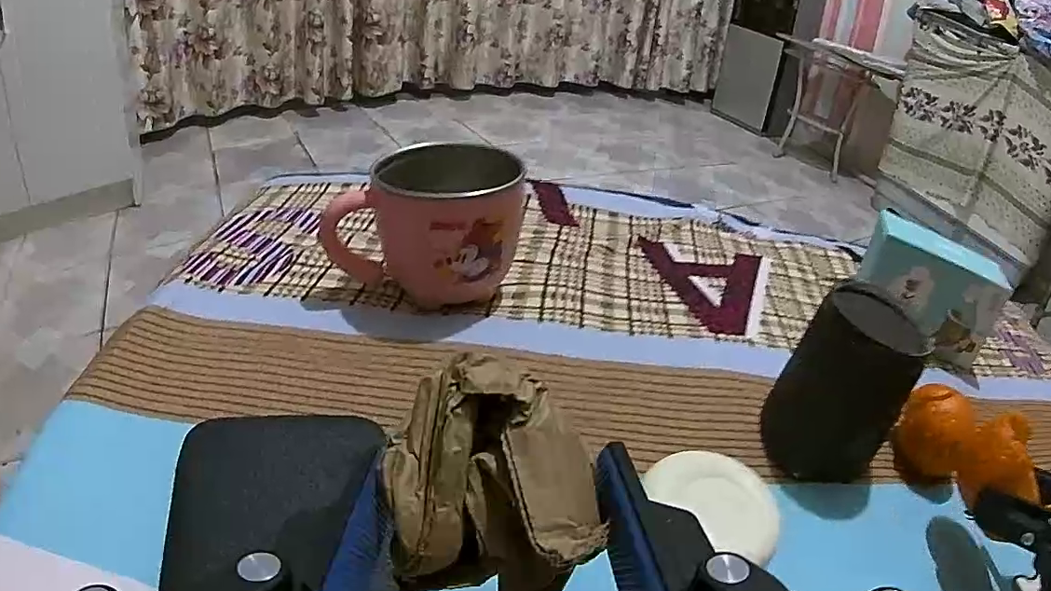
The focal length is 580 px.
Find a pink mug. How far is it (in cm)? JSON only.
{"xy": [446, 202], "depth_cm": 25.2}
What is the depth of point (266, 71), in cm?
189.0
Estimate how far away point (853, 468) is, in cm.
21.4
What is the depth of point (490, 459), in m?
0.100
